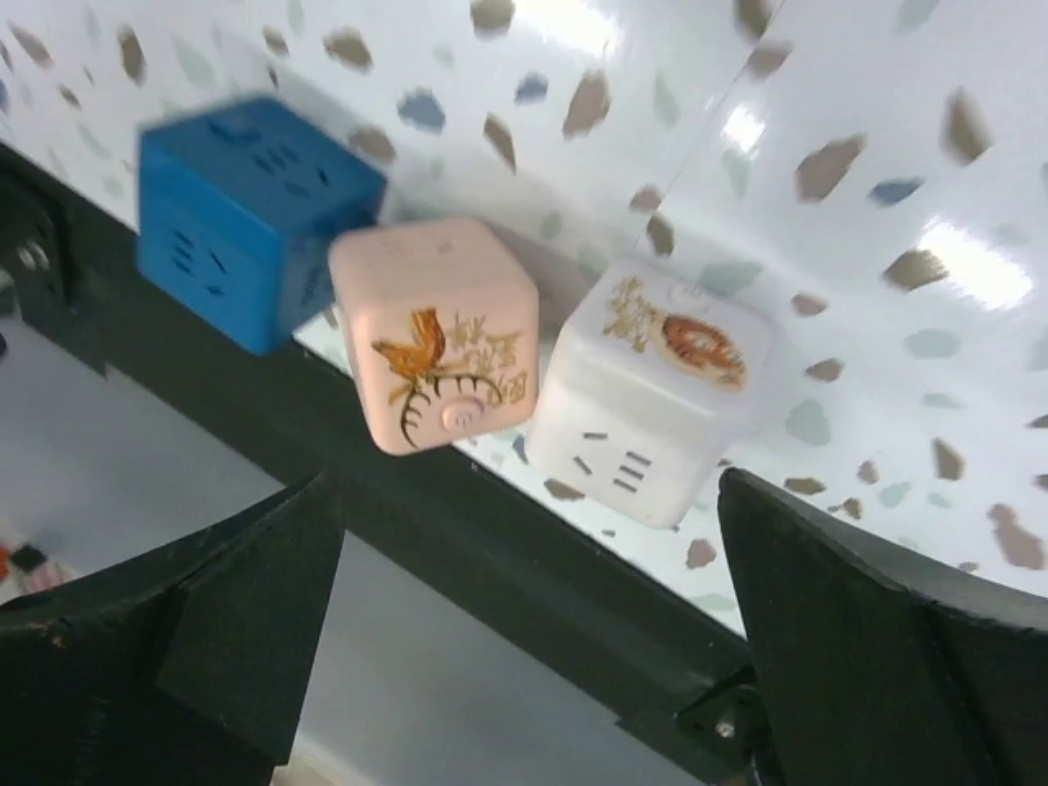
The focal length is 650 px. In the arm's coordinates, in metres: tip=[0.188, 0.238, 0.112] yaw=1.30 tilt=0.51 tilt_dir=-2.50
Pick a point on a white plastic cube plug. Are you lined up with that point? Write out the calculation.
White plastic cube plug: at (652, 375)
Going straight down, the gripper lands at: (591, 393)
Error right in the picture ≈ 0.016 m
Error up in the picture ≈ 0.007 m
Picture right, in the arm's axes = (cos(yaw), sin(yaw)) = (cos(1.30), sin(1.30)) = (0.267, 0.964)
Picture up, in the arm's axes = (-sin(yaw), cos(yaw)) = (-0.964, 0.267)
Move = error right · picture right + error up · picture up = 0.016 · (0.267, 0.964) + 0.007 · (-0.964, 0.267) = (-0.002, 0.017) m
New position = tip + move = (0.188, 0.238) + (-0.002, 0.017) = (0.186, 0.255) m
Distance to move = √((-0.002)² + 0.017²) = 0.017 m
Lined up (within 0.02 m)? 0.017 < 0.02, so yes
